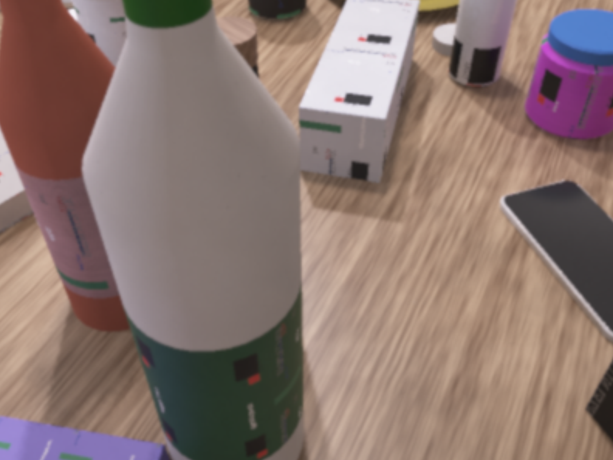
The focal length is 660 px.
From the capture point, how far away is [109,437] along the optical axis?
40.3 cm

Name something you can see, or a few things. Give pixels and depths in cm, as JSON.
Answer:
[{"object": "jar", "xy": [584, 73], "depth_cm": 58.2}, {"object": "box", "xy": [358, 89], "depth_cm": 57.4}]

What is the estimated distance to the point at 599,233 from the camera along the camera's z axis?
21.29 inches

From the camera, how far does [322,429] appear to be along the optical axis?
16.99 inches

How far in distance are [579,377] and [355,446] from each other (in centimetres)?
16.1

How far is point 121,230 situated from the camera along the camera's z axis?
0.243 meters

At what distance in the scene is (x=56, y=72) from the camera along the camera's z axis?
0.340 metres

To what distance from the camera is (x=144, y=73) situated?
218 mm

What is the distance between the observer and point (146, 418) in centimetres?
43.6

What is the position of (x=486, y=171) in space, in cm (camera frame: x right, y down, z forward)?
(16.2, -5.4, 60.6)

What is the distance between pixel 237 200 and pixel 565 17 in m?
0.491

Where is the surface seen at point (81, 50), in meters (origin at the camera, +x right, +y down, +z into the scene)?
(-0.123, -0.098, 0.348)

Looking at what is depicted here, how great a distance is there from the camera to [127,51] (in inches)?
8.72
